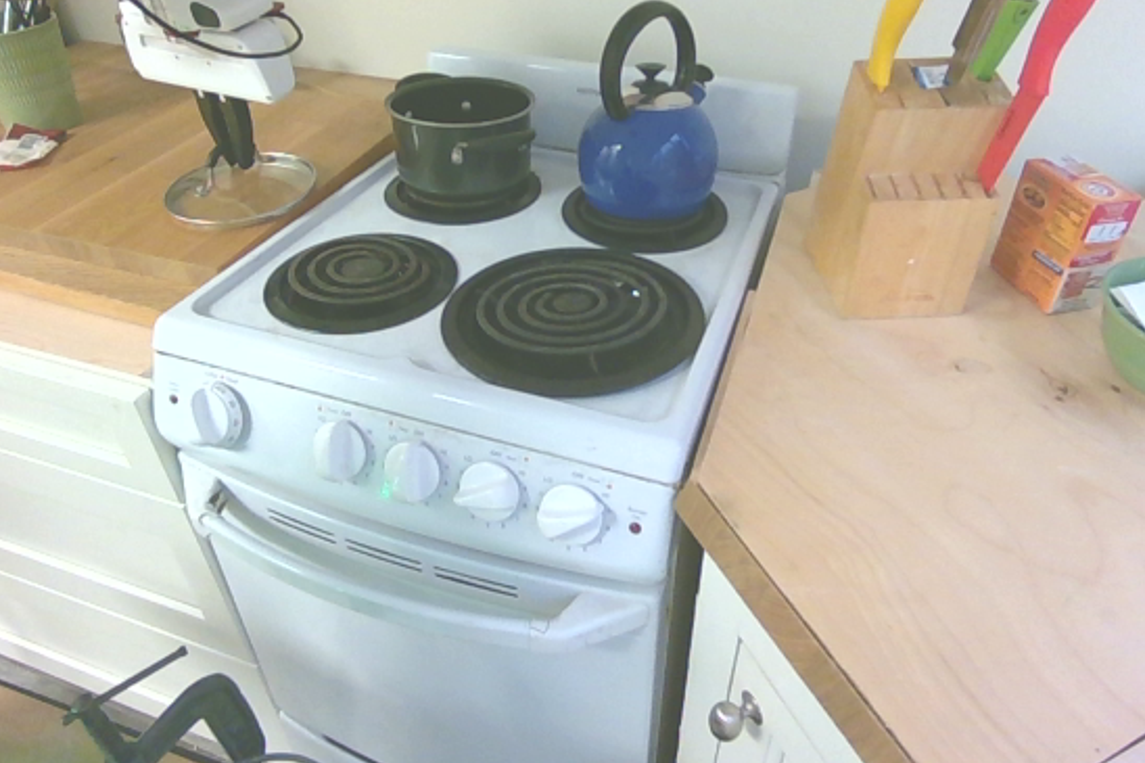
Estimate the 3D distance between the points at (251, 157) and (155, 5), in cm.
19.2
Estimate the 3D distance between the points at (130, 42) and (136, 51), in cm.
1.0
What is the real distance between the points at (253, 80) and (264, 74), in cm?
1.9
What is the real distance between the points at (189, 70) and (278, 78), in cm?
11.0
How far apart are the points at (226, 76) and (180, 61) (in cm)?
6.2
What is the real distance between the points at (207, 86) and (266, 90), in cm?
8.6
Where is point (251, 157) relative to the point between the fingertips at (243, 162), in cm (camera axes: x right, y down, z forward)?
1.2, -0.4, -0.7
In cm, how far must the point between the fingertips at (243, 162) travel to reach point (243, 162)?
1.8
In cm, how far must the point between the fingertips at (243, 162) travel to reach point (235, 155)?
2.0
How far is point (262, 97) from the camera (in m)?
0.821
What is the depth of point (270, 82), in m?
0.808
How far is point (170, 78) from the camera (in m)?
0.869
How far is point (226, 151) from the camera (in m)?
0.912
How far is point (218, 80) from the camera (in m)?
0.836
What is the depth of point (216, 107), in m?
0.885
